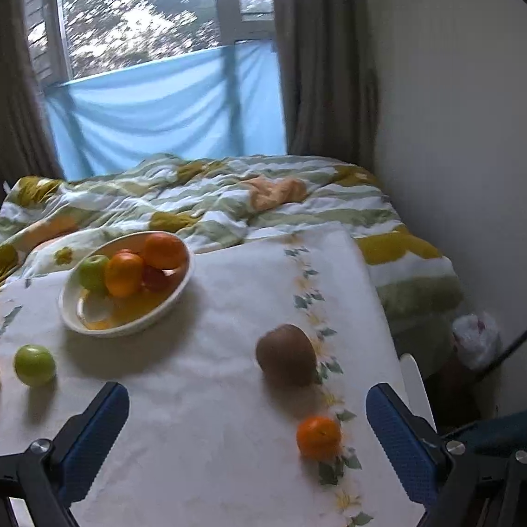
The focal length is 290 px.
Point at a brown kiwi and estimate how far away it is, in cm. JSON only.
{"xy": [284, 353], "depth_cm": 24.9}
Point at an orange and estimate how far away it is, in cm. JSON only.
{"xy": [318, 435], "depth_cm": 20.1}
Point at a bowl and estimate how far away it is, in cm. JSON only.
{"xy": [106, 316], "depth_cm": 34.0}
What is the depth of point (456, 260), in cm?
69.4
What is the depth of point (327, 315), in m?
0.318
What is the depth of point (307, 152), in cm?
126.0
